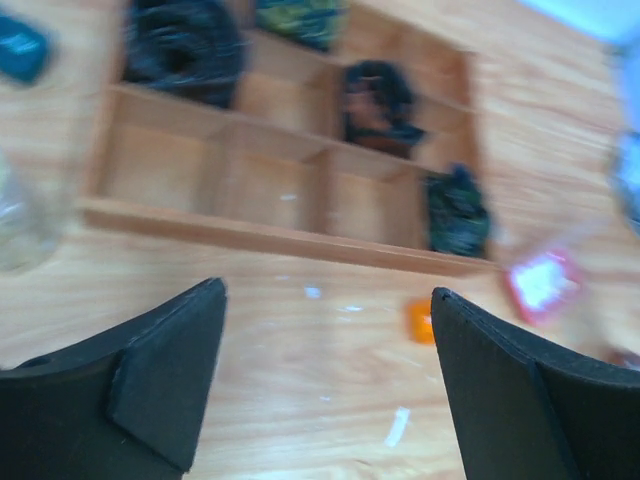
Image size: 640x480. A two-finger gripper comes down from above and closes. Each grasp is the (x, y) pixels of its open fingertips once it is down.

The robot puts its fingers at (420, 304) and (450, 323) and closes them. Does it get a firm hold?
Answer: No

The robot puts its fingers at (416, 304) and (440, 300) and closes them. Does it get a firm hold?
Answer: No

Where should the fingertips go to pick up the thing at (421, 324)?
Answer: [[398, 312], [430, 329]]

